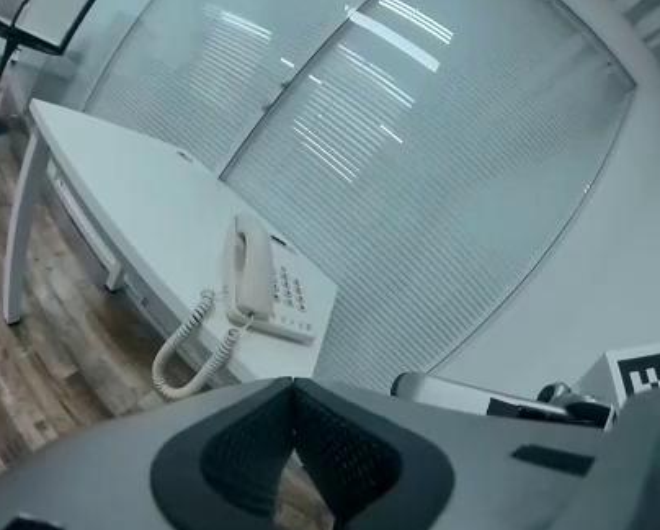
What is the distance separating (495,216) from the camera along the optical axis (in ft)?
2.593

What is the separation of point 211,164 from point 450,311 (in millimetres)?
1043

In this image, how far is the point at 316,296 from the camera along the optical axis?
61.4cm

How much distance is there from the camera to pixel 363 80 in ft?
2.502

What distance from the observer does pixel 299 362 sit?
34.5cm

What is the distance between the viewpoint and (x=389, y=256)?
84.9cm

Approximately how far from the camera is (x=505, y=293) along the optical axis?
2.662 ft

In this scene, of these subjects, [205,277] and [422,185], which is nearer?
[205,277]

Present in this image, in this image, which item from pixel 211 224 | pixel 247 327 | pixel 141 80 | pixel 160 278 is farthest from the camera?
pixel 141 80

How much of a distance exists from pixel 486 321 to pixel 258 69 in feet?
4.130

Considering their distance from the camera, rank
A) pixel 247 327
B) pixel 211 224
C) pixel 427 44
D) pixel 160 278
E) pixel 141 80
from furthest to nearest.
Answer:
pixel 141 80
pixel 427 44
pixel 211 224
pixel 247 327
pixel 160 278

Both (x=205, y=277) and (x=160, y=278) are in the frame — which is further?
(x=205, y=277)

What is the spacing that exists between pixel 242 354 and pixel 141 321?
102.3 cm

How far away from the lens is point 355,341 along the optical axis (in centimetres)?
89.9

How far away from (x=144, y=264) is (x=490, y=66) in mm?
1203

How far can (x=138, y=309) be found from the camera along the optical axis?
0.964 meters

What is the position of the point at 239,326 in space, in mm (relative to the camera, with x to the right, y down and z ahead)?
(-118, 82, 306)

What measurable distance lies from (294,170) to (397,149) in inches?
14.41

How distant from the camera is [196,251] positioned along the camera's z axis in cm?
37.2

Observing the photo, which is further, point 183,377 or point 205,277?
point 183,377

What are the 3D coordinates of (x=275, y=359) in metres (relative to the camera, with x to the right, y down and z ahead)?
(-0.071, 0.127, 0.313)

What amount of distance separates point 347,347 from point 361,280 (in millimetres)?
261

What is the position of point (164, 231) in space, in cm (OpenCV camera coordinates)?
(-26.2, -5.3, 33.7)
